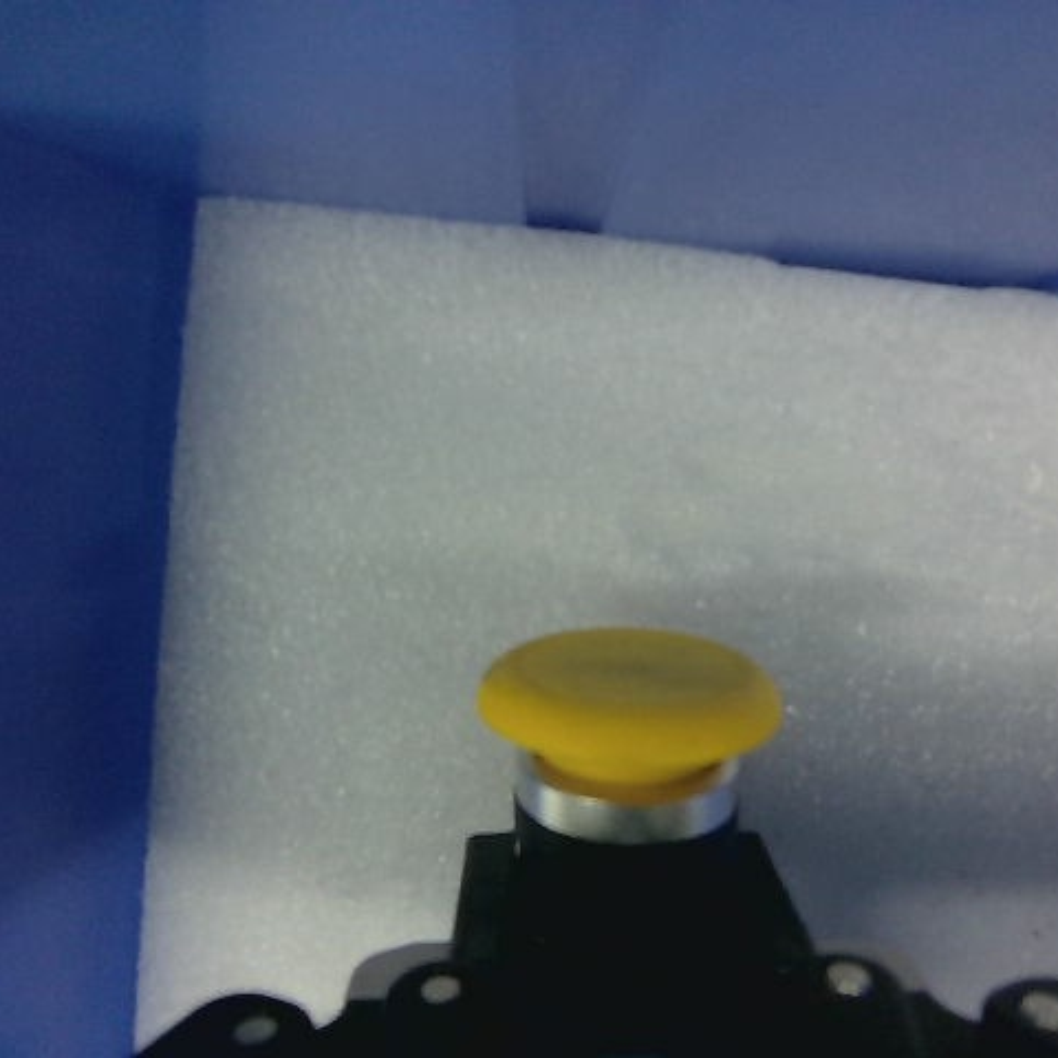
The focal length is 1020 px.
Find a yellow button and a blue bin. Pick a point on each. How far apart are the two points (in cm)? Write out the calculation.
Yellow button: at (622, 706), depth ≈ 14.7 cm
Blue bin: at (25, 148), depth ≈ 14.4 cm
Offset in the image plane ≈ 11.6 cm
Depth offset = 14.7 − 14.4 = 0.3 cm
Distance = √(offset in the image plane² + depth offset²) = √(11.6² + 0.3²) = 11.6 cm
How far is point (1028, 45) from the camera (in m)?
0.087
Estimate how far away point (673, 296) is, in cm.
18.0
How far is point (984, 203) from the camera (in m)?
0.134
